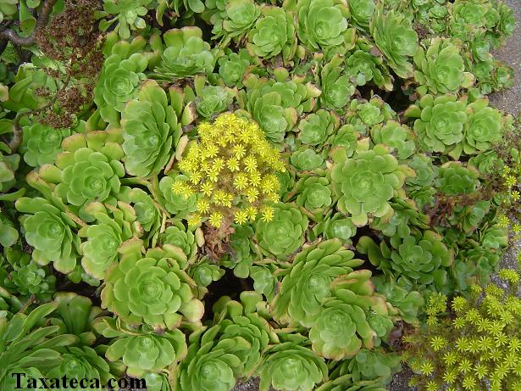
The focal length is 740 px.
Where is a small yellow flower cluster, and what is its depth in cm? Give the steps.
Location: (231, 172)
Edges: (227, 113), (236, 223)
Span in pixels = √((236 − 227)² + (223 − 113)²) = 110 px
True span ≈ 12.7 cm
Distance = focal length × true span / span in pixels = 740 × 12.7 / 110 = 85.4 cm
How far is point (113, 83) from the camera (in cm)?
94.6
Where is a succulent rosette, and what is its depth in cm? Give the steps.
Location: (152, 287)
Edges: (107, 270), (203, 309)
Span in pixels = √((203 − 107)² + (309 − 270)²) = 104 px
True span ≈ 12.3 cm
Distance = focal length × true span / span in pixels = 740 × 12.3 / 104 = 87.5 cm
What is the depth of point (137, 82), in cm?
95.0
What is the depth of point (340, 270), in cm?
91.5
